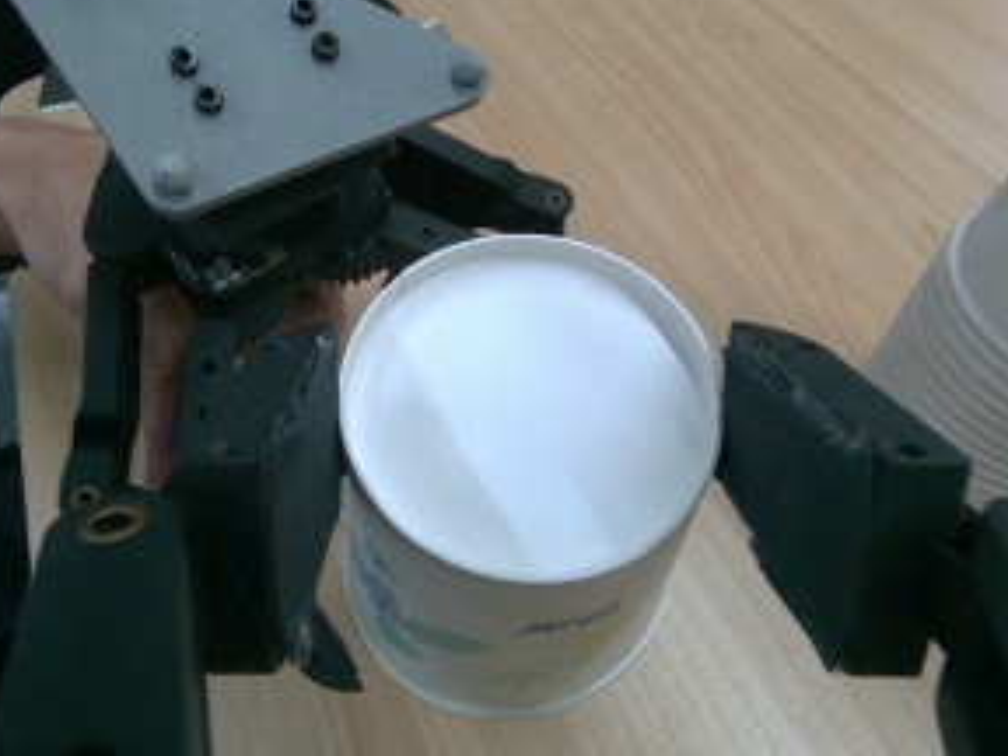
If I'm looking through this camera, how far away is the paper cup at (530, 369)? I need it in centimeters. Answer: 10.2 centimetres
How wide must the gripper open to fit around the paper cup at (530, 369)? I need it in centimeters. Answer: 4.3 centimetres
How long is the paper cup at (530, 369), measured along its longest visible side? I need it in centimeters. Answer: 7.3 centimetres
